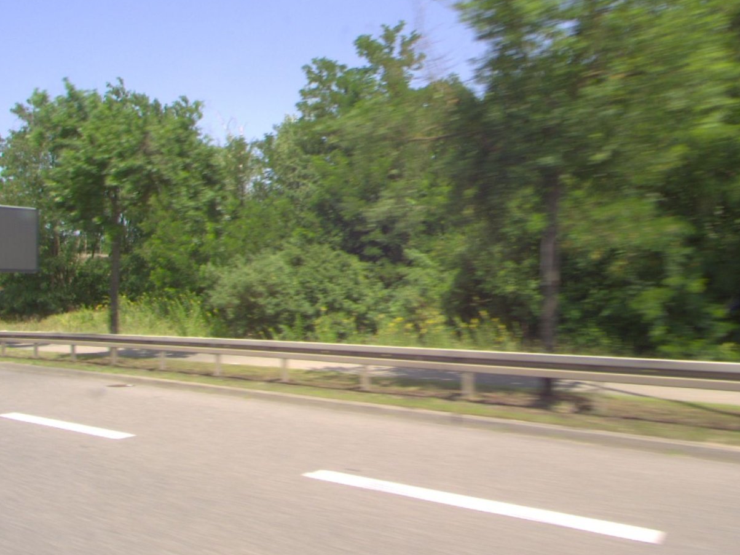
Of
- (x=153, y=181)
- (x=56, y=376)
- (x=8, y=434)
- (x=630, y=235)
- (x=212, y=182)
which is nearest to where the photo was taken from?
(x=8, y=434)

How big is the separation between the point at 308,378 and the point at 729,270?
9012 millimetres

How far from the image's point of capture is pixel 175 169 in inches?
606

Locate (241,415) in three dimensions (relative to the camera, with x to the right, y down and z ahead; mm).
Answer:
(-1861, 1930, 8818)

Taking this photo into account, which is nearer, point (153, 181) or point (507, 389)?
point (507, 389)

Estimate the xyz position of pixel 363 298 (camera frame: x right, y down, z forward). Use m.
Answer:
(-0.18, 0.65, 19.20)

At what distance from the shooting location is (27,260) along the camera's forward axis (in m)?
21.5

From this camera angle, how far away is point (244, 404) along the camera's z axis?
389 inches

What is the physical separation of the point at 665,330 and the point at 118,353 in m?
13.2

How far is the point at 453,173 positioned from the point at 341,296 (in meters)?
10.5

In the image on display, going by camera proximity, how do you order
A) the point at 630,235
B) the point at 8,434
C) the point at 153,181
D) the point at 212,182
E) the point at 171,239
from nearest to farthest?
the point at 8,434, the point at 630,235, the point at 153,181, the point at 212,182, the point at 171,239

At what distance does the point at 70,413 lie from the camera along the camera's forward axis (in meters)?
9.03

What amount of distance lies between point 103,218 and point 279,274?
5.65 metres

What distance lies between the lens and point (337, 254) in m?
20.6

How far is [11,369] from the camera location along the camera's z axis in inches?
625

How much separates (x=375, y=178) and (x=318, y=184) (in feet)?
12.7

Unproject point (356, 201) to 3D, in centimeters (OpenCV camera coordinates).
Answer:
(-42, -237, 1983)

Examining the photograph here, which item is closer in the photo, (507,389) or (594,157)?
(594,157)

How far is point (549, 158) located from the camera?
8214 millimetres

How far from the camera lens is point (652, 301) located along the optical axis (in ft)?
36.3

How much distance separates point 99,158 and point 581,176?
36.0 feet

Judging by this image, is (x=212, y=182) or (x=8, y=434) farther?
(x=212, y=182)

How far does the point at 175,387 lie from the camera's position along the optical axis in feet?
39.2
